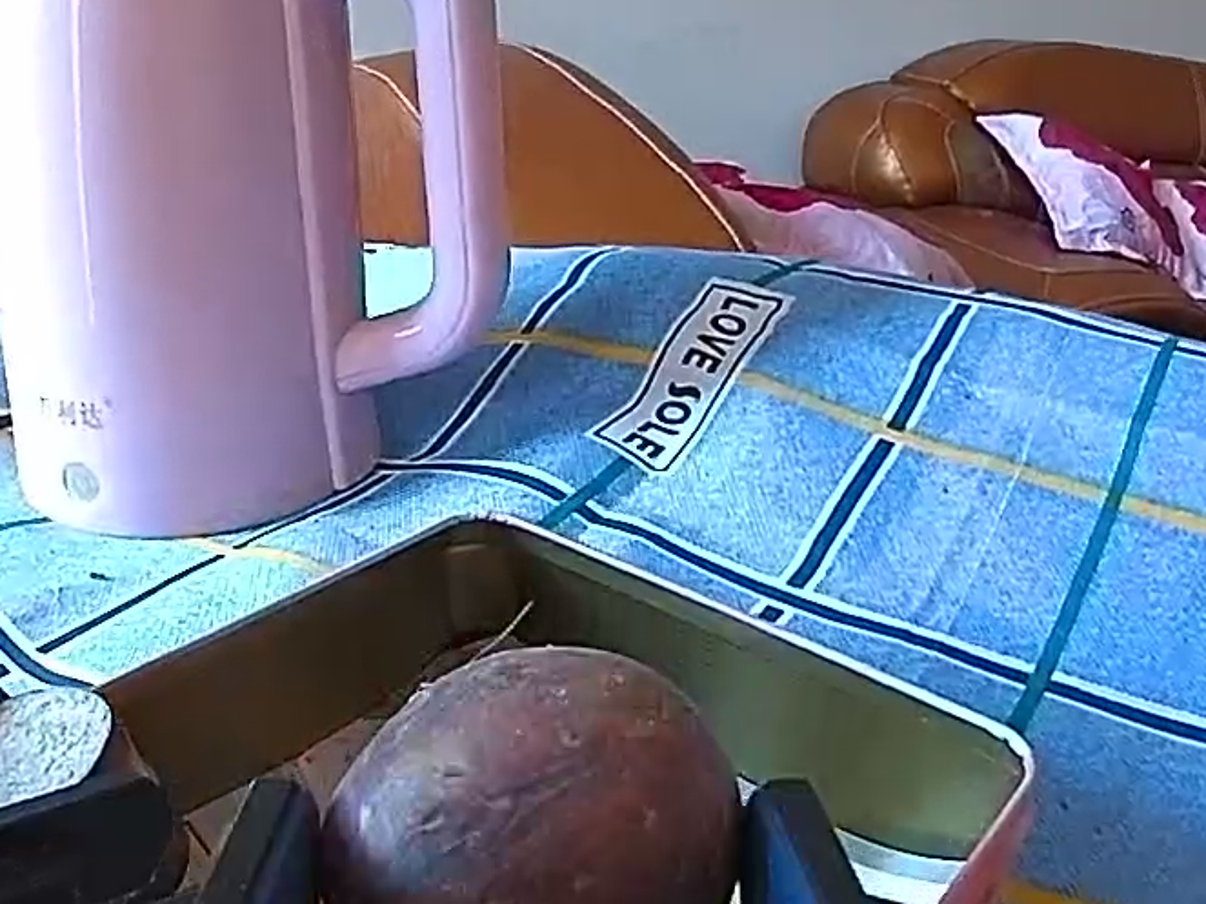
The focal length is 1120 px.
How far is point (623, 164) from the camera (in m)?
1.143
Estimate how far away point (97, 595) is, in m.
0.328
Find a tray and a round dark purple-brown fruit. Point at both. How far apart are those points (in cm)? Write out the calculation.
Tray: at (894, 721), depth: about 21.0 cm
Round dark purple-brown fruit: at (530, 830), depth: about 10.5 cm
Offset across the image: about 7.3 cm
Depth offset = 21.0 - 10.5 = 10.5 cm
Total distance = sqrt(offset across the image^2 + depth offset^2) = sqrt(7.3^2 + 10.5^2) = 12.8 cm
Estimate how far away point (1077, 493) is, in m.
0.323
